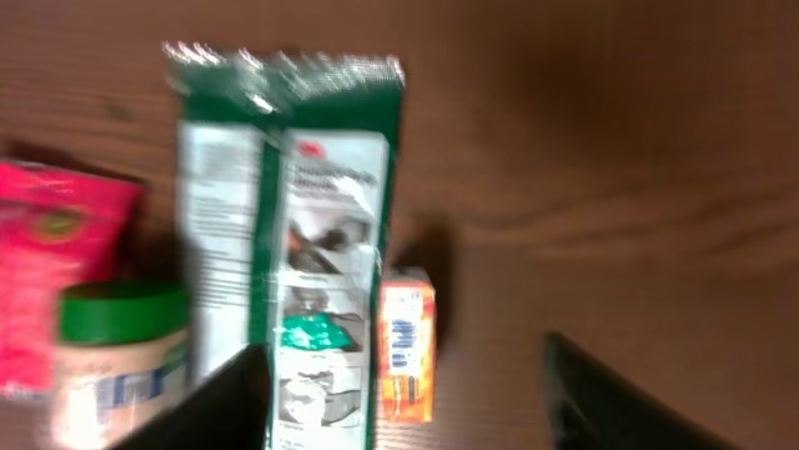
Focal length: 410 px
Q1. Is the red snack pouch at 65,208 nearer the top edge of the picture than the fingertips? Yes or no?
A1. yes

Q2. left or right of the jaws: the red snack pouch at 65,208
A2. left

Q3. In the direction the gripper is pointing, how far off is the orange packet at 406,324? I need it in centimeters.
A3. 9.5 centimeters

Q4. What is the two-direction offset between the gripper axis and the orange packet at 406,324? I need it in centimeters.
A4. right 0.5 centimeters, down 6.2 centimeters

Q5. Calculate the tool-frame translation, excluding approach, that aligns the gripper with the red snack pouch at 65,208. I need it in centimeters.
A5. left 21.4 centimeters, down 2.8 centimeters

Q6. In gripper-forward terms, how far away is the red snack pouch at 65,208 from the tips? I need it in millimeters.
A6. 166 millimeters

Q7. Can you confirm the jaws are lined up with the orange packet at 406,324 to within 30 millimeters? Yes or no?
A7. no

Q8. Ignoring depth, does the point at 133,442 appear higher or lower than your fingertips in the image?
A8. lower

